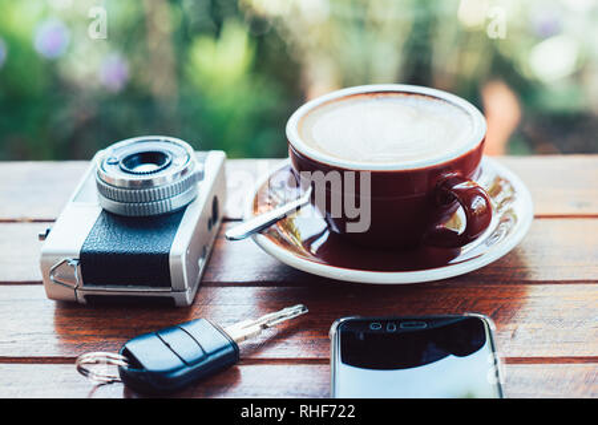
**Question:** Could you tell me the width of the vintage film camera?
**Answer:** 4.6 inches

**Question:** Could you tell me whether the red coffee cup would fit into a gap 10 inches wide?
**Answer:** Yes

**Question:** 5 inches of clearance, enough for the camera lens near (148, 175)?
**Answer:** Yes

